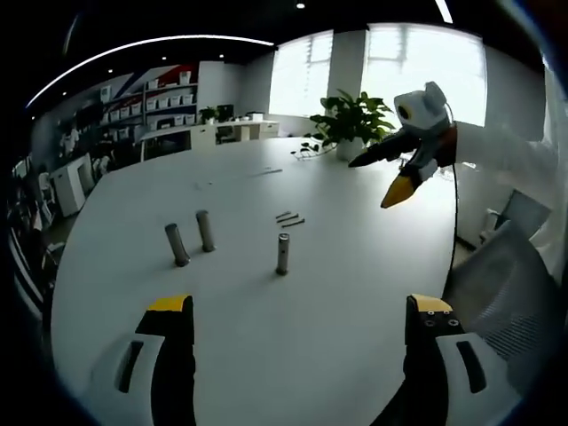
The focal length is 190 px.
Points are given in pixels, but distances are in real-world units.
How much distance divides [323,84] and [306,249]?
11.146ft

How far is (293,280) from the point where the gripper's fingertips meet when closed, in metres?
0.134

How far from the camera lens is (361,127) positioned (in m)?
0.742

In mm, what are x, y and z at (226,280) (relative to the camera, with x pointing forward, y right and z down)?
(233, -95, 87)

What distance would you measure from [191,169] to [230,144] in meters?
0.491

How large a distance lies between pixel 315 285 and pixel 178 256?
7.93 inches

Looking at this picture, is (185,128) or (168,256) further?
(185,128)

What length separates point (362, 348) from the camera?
0.162m

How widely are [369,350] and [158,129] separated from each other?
5.709 metres

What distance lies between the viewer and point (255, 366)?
140 mm

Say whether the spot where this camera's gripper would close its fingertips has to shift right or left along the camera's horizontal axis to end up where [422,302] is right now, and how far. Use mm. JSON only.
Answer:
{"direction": "right", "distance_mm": 75}

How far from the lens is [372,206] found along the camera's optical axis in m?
0.467

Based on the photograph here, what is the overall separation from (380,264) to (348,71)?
3008 mm

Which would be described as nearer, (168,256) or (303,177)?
(168,256)

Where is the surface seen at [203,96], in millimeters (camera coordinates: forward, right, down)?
(4061, -2653, -3459)

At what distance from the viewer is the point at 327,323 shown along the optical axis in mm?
192

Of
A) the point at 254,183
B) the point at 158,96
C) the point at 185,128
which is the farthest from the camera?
the point at 158,96

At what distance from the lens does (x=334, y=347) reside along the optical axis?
165 millimetres

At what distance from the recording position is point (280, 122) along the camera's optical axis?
3.780 meters

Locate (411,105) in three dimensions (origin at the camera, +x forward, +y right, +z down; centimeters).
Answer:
(18.4, 15.7, -15.1)

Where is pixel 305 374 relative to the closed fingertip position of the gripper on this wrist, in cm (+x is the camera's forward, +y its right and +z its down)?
(2.1, 0.6, 10.0)

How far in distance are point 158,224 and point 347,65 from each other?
3120mm

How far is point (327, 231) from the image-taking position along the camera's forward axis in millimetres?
354

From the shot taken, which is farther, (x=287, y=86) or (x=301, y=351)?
(x=287, y=86)

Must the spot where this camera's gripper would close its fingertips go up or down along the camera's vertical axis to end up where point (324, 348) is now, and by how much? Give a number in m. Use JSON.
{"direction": "down", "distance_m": 0.085}

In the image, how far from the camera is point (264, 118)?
4.171 m

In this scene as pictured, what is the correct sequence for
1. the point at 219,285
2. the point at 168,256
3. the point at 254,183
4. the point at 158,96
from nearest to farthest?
the point at 219,285
the point at 168,256
the point at 254,183
the point at 158,96
